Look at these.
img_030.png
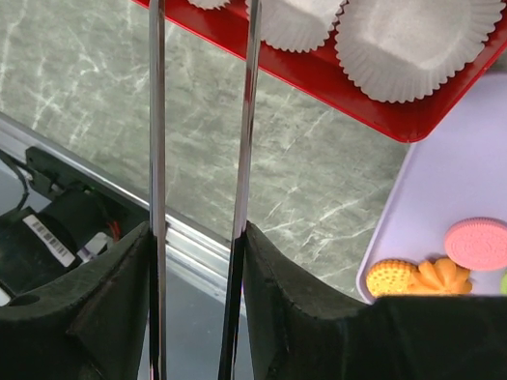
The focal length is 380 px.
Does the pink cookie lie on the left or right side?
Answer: Right
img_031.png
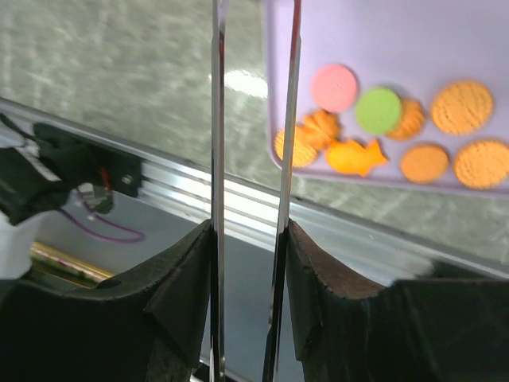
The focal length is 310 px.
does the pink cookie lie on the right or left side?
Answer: Right
